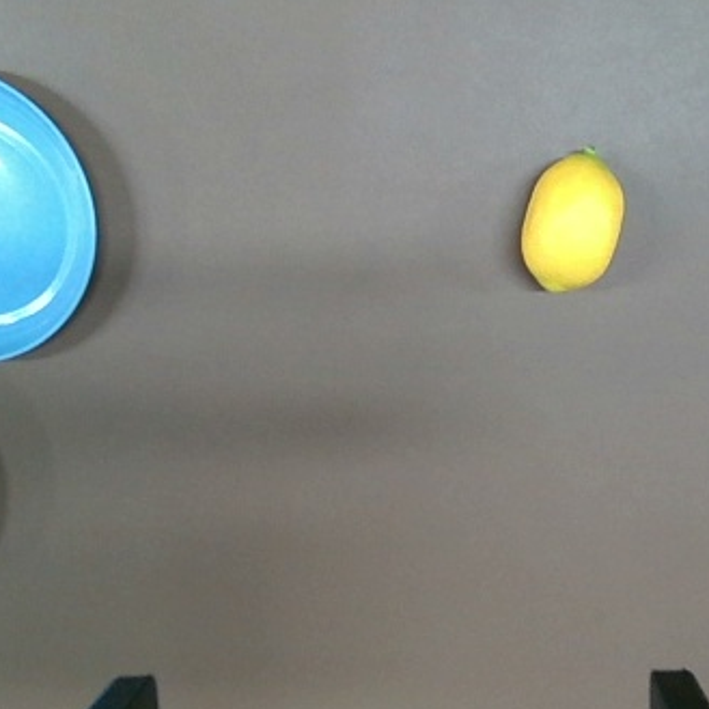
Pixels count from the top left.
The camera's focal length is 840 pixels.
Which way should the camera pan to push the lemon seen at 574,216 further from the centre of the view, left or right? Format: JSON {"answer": "left"}
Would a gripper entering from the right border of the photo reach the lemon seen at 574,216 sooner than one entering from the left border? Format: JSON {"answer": "yes"}
